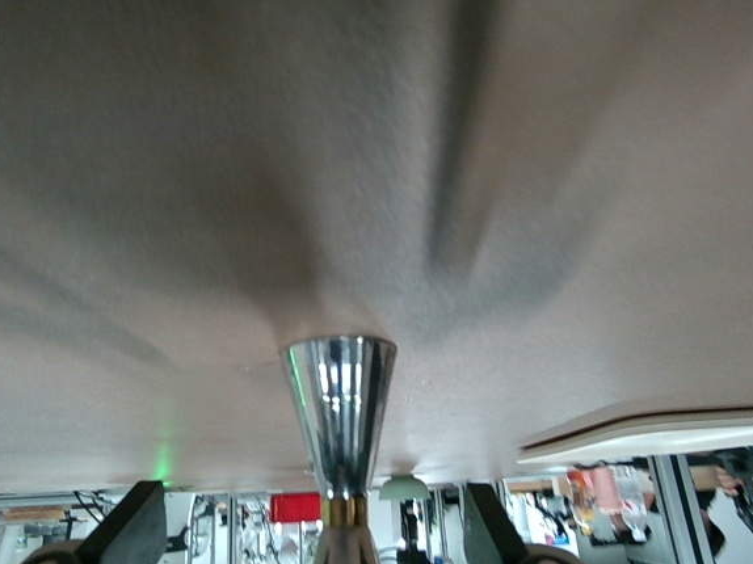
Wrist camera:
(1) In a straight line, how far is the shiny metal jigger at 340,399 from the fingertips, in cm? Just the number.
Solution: 3.8
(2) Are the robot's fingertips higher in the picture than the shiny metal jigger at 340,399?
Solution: no
